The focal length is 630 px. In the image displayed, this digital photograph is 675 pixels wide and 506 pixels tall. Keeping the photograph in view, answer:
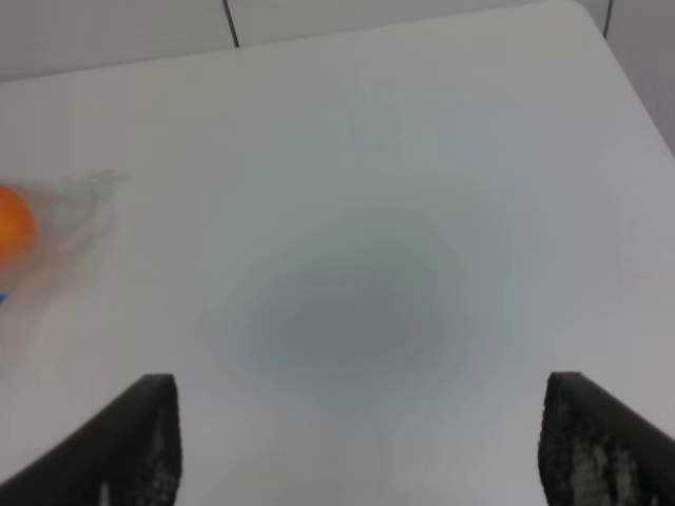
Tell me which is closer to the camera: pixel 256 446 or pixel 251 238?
pixel 256 446

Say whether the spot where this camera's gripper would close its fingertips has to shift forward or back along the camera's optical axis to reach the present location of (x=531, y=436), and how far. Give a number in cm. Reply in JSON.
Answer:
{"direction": "forward", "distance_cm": 24.1}

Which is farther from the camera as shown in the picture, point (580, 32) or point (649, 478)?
point (580, 32)

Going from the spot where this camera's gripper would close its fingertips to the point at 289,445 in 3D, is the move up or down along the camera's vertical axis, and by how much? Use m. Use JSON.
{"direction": "down", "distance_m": 0.081}

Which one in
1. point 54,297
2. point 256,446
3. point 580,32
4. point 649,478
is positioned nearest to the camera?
point 649,478

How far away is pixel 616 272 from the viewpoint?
429mm

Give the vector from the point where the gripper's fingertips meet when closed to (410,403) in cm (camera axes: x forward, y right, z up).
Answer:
(26.6, 4.1, -5.8)

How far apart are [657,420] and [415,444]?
0.443ft

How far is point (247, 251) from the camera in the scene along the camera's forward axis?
0.489 meters

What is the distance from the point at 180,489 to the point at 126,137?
363 mm

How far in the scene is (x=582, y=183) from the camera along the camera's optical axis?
0.488m

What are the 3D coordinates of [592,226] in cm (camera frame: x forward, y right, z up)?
(45.9, 18.4, 2.2)

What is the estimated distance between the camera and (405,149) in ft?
1.785

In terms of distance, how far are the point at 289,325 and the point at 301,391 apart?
5.3cm

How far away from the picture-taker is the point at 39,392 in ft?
1.419

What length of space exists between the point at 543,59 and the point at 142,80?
0.405 meters

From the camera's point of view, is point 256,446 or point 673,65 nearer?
point 256,446

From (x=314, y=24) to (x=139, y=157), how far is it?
23.5 cm

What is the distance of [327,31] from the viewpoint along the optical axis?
0.676 metres

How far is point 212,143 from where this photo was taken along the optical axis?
1.923 feet

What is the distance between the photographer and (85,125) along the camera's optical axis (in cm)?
63.3

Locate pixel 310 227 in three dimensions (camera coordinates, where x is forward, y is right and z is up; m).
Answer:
(0.497, -0.020, 0.024)

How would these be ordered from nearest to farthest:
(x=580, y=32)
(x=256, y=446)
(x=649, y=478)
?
(x=649, y=478) < (x=256, y=446) < (x=580, y=32)

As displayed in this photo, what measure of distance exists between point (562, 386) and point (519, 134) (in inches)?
18.10

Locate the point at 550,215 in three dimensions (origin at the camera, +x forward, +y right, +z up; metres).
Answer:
(0.471, 0.158, 0.031)

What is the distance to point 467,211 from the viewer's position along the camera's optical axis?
1.592 feet

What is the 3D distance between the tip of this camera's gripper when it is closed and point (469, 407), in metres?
0.275
